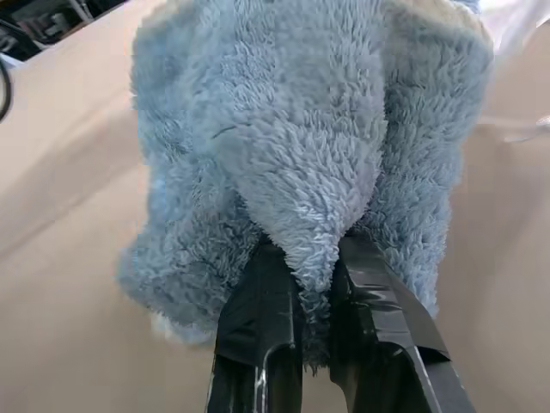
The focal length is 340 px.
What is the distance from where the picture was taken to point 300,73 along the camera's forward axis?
72mm

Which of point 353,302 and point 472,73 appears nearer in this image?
point 353,302

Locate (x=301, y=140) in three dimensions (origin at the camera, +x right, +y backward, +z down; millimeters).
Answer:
(6, -69, -14)

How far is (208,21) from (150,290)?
0.068 metres

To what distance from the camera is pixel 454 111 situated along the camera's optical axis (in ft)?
0.279

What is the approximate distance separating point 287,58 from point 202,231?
0.044 metres

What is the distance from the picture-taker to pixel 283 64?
7.3cm

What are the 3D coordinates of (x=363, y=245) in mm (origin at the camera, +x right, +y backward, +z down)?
(19, -70, 7)

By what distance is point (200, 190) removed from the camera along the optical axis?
8.6 centimetres

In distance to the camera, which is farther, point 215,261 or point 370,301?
point 215,261

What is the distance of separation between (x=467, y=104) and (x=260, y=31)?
0.178ft

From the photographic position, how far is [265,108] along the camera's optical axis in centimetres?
7.0

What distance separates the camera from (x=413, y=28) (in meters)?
0.082

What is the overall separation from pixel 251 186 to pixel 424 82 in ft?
0.168

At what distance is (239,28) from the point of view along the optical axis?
0.078 meters

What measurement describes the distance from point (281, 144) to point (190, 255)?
0.118 feet

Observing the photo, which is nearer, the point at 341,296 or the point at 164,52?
the point at 341,296

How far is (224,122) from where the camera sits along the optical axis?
0.072 metres

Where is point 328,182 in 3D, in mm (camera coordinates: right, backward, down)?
(11, -68, -5)

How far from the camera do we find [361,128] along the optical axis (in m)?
0.072

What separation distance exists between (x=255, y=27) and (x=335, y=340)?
0.223 feet
